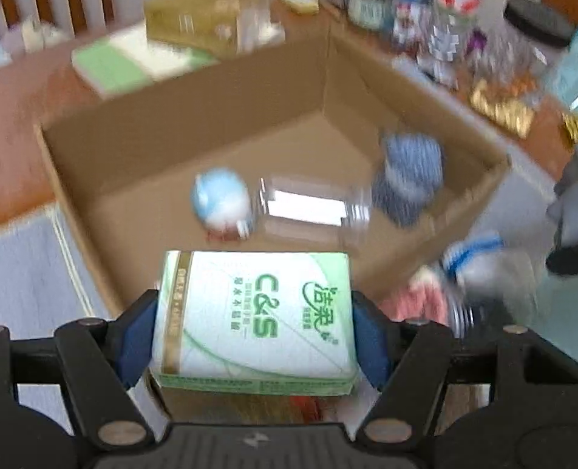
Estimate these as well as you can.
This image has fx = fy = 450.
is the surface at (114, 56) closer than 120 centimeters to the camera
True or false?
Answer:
true
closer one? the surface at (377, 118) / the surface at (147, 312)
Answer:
surface at (147, 312)
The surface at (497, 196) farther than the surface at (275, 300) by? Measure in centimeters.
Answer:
30.0
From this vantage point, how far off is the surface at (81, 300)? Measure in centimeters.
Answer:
32.4
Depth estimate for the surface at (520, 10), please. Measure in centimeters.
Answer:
41.8
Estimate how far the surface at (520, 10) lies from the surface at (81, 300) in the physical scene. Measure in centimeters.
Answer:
53.0
